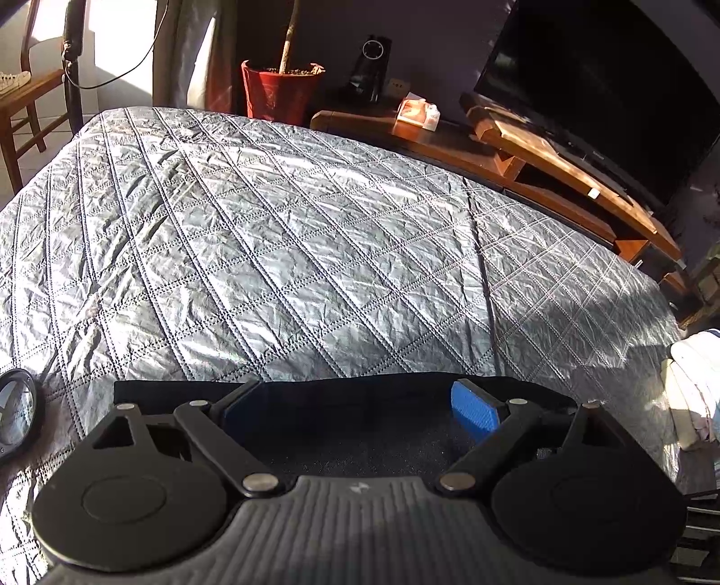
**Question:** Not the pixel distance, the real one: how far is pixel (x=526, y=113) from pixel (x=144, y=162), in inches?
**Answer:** 43.3 inches

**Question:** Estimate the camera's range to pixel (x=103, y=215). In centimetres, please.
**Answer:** 28.2 centimetres

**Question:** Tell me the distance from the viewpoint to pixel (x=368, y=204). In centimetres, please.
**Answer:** 40.4 centimetres

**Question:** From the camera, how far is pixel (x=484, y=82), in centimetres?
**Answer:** 83.9 centimetres

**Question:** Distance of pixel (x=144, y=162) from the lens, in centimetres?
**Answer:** 35.4 centimetres

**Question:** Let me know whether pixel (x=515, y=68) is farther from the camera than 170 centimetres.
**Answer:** No

